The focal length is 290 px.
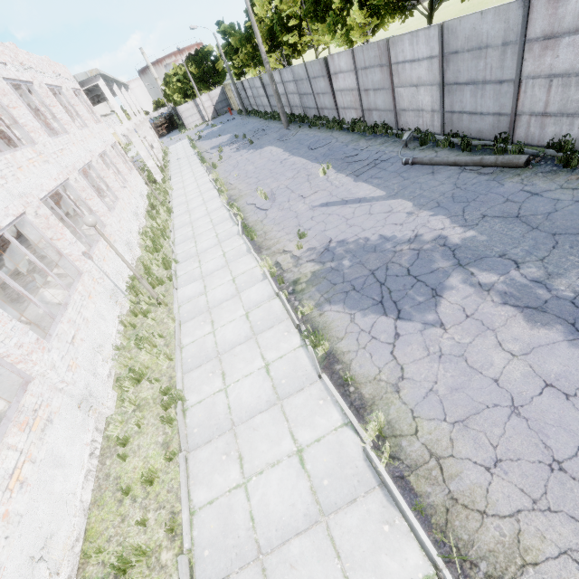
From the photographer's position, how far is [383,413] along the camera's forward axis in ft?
15.8

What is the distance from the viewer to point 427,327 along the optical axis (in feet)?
18.8

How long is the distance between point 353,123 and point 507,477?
17746mm

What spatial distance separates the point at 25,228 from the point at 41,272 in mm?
6659

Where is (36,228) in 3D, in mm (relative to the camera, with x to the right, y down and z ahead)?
(-7179, -1734, 8219)

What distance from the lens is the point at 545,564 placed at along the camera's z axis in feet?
10.2

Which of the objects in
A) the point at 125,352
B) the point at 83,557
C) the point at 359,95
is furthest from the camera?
the point at 359,95

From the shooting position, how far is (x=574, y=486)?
3463 mm

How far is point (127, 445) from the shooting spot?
6121mm

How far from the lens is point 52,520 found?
468 centimetres

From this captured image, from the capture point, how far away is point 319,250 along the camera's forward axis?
8.98 meters

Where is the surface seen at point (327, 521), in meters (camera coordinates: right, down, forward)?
(0.53, 3.23, 4.02)

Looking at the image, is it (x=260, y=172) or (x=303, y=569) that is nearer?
(x=303, y=569)

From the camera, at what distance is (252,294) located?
8.50m

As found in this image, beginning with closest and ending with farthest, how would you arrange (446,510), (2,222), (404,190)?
1. (446,510)
2. (2,222)
3. (404,190)

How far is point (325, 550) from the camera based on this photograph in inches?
150

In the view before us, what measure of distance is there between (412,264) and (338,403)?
13.0 ft

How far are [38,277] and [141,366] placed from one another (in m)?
9.58

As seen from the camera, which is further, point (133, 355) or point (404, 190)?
point (404, 190)

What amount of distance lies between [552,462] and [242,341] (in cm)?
581

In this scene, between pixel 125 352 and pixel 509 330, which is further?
pixel 125 352

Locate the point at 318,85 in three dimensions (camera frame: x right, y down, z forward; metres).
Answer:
(1.97, -13.68, 19.41)

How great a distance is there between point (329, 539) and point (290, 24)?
104 feet
